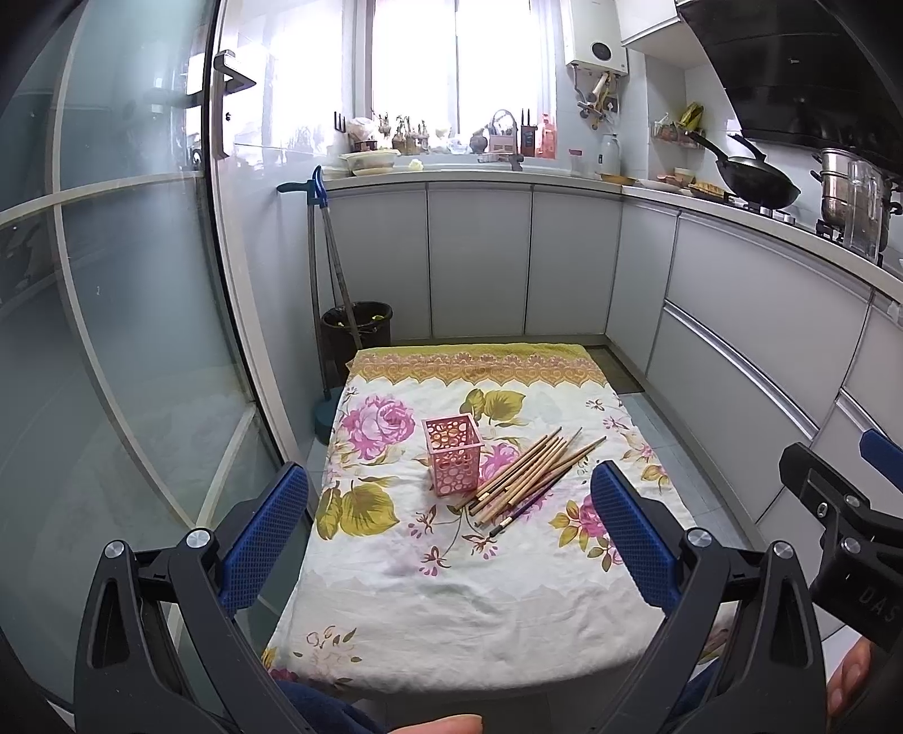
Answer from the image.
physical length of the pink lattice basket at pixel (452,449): 11.8 cm
